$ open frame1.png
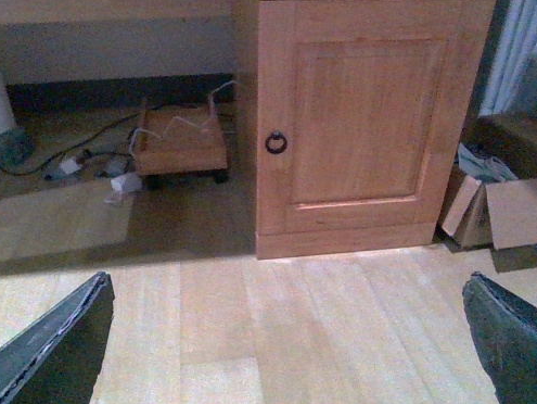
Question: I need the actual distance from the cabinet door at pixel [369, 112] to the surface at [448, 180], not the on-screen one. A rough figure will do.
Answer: 9 inches

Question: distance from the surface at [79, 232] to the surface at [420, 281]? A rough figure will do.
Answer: 31 inches

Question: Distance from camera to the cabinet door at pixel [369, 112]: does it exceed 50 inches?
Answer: no

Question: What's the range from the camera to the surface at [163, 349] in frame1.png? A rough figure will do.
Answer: 30 inches

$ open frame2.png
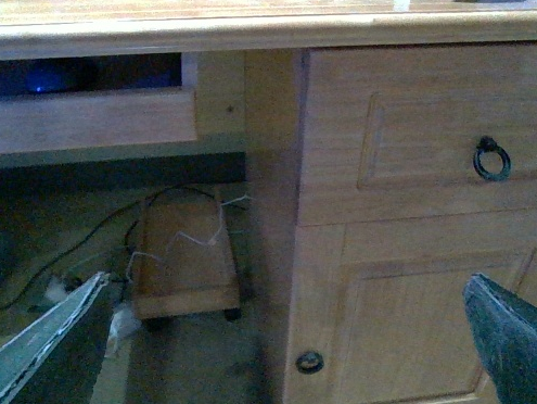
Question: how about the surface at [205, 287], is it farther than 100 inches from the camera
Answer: no

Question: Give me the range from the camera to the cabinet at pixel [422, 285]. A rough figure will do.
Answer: 23 inches

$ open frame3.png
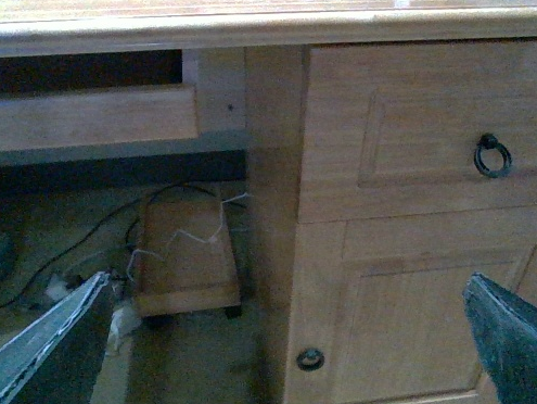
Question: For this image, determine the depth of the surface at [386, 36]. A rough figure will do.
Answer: 15 inches

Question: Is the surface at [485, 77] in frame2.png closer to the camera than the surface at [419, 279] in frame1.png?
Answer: yes

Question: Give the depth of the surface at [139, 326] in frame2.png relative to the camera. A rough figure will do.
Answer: 45 inches

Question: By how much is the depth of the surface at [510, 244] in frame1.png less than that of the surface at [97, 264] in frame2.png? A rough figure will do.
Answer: 22 inches

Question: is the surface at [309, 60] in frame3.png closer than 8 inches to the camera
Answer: no

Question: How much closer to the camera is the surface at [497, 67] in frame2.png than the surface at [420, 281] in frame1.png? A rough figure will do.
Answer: 20 inches

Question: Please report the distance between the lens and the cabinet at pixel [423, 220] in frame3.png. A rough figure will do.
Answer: 20 inches

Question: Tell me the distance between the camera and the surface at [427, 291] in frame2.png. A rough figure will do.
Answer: 23 inches

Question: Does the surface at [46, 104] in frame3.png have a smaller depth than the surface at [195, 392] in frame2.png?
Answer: yes

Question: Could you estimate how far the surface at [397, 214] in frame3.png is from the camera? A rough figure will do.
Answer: 20 inches

